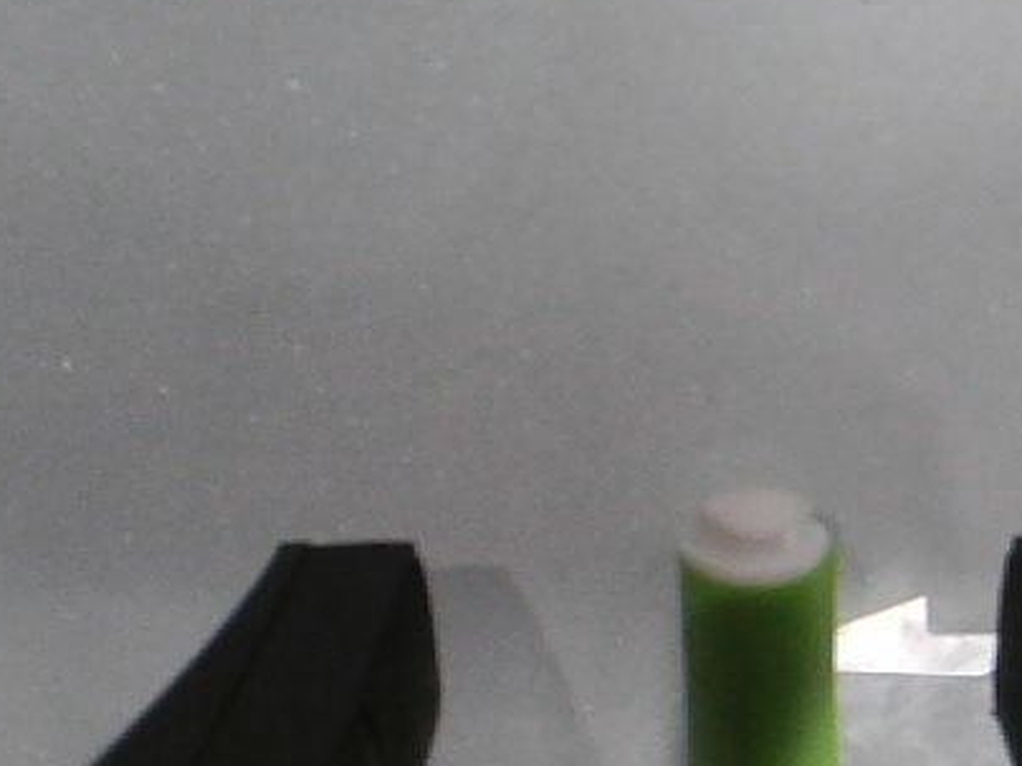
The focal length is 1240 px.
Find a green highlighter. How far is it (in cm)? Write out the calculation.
Pixel: (760, 734)
Opposite edges: (686, 711), (838, 711)
Size in pixels = 838 - 686 = 152 px
Physical size ≈ 1.6 cm
Distance = focal length * physical size / size in pixels = 1240 * 1.6 / 152 = 13.1 cm
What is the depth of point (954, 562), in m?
0.13
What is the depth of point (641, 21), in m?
0.12
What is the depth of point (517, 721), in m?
0.13
